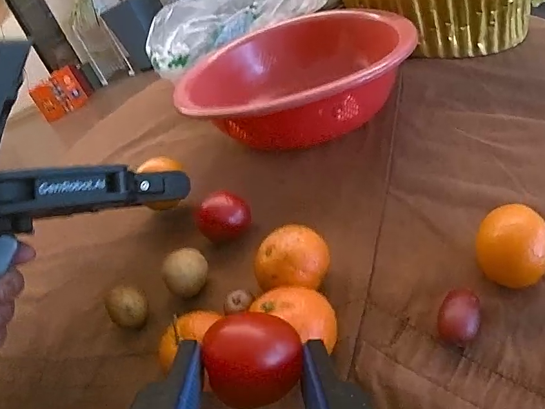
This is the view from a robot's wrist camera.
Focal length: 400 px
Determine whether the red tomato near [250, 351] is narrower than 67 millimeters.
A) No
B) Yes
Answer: B
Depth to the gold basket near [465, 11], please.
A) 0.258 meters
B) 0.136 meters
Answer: A
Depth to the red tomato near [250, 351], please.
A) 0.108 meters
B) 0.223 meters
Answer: A
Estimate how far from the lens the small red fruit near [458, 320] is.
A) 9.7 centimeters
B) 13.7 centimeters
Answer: B
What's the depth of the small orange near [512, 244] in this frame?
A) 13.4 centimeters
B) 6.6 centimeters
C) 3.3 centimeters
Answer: A
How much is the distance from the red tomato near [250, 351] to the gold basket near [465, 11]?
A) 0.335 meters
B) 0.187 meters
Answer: A
